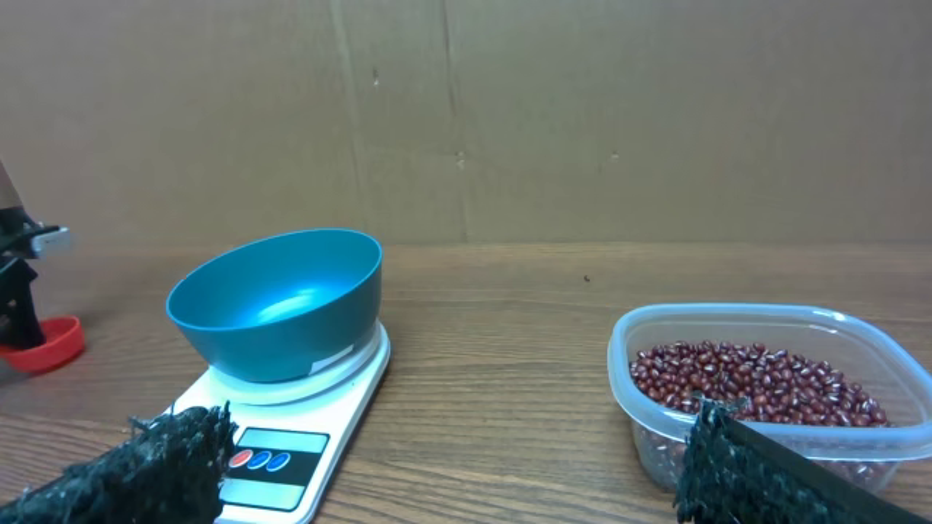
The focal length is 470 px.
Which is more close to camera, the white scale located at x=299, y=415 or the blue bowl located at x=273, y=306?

It looks like the white scale is nearer.

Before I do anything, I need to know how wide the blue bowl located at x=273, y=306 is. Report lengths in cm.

Maybe 14 cm.

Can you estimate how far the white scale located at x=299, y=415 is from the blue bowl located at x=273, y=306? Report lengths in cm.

Around 14 cm.

